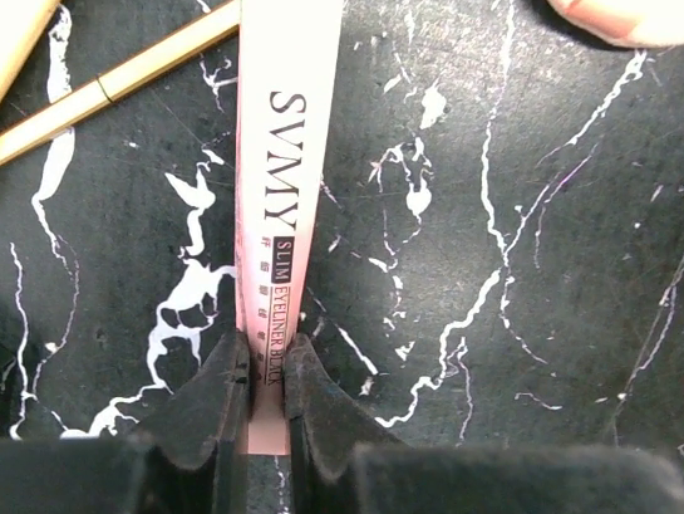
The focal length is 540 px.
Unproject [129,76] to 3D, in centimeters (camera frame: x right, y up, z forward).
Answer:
(-5.0, 4.2, 12.3)

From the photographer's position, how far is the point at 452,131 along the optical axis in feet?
0.442

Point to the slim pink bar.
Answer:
(286,161)

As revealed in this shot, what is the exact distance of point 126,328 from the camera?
0.148m

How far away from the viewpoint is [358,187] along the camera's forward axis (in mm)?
138

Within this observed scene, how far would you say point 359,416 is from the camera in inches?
3.47

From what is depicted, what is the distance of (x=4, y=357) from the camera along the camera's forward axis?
0.146 metres

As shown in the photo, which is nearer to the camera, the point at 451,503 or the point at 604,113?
the point at 451,503

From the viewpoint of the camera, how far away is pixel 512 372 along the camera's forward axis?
0.506 feet

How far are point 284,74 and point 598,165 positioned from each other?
0.086m

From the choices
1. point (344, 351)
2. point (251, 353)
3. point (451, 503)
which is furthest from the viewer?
point (344, 351)

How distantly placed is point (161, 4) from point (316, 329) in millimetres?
90

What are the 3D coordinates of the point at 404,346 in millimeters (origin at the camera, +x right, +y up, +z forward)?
(17, -25, 151)

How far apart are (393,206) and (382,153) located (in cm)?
1.3

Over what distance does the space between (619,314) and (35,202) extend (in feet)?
0.515

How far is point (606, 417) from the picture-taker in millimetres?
159

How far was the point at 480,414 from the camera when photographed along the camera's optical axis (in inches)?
6.22

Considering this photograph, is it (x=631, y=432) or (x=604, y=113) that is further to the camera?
(x=631, y=432)
